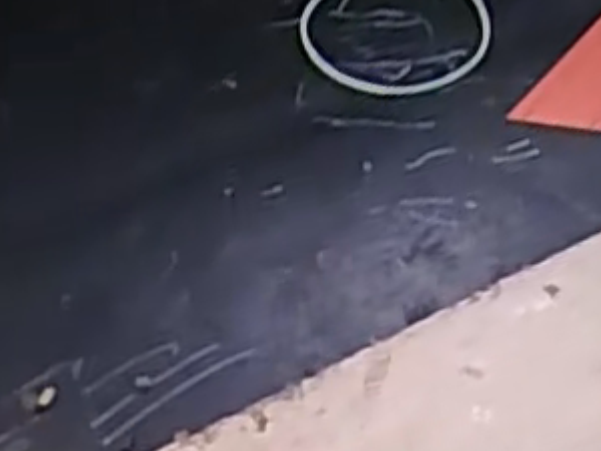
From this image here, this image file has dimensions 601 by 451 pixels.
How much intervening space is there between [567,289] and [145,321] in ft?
0.396

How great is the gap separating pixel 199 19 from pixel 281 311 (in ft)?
0.541

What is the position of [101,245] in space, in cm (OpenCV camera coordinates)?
(-6.1, 0.6, 40.0)

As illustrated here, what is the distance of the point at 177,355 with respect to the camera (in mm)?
360

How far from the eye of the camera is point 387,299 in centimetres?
37.0

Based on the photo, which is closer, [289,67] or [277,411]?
[277,411]

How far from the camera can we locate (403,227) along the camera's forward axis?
15.32 inches

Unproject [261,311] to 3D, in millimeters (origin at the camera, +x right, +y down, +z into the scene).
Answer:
(-11, 25, 372)

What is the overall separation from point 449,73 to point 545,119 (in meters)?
0.040

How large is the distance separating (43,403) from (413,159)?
0.141 m

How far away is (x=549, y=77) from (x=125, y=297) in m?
0.162

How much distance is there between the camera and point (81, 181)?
42.9 centimetres

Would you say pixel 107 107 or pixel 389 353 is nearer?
pixel 389 353

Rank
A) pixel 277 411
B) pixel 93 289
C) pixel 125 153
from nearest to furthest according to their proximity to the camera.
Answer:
pixel 277 411 → pixel 93 289 → pixel 125 153

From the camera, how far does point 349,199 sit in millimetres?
400

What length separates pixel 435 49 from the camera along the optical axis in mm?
453

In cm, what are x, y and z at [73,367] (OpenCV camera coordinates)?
(-6.3, 3.9, 35.9)

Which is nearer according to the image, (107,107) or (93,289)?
(93,289)

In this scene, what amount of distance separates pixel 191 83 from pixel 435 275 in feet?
0.422

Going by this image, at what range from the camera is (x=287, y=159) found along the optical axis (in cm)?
41.3

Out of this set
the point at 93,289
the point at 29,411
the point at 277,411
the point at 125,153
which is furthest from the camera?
the point at 125,153

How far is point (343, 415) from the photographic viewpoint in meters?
0.309

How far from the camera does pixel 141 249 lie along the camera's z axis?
396 mm
